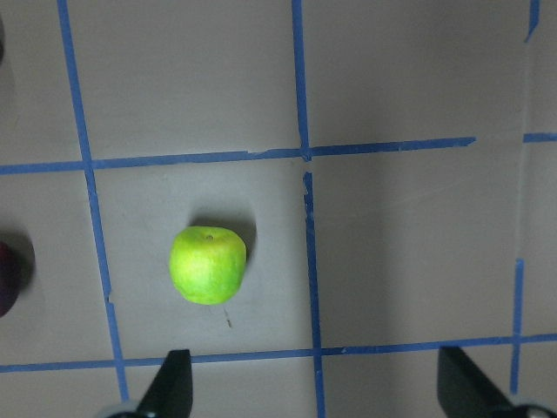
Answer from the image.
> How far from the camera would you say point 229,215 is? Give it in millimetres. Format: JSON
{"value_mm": 454}
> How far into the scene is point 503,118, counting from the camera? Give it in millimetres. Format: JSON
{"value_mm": 432}
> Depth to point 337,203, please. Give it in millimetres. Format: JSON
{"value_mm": 451}
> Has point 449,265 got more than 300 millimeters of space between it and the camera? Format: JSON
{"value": true}
